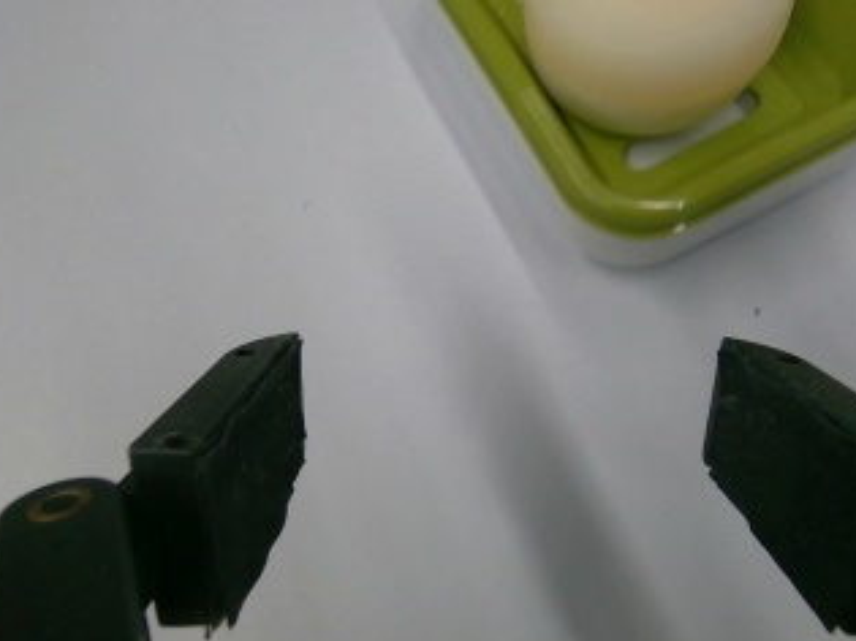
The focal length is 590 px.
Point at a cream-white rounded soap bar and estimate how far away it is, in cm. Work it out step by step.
Location: (642, 61)
Opposite edges: (533, 67), (762, 67)
Span in the image = 762 - 533 = 229 px
Real span ~ 5.5 cm
Distance = focal length * real span / span in the image = 590 * 5.5 / 229 = 14.2 cm
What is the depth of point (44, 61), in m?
0.22
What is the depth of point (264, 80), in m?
0.20
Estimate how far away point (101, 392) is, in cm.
18.3
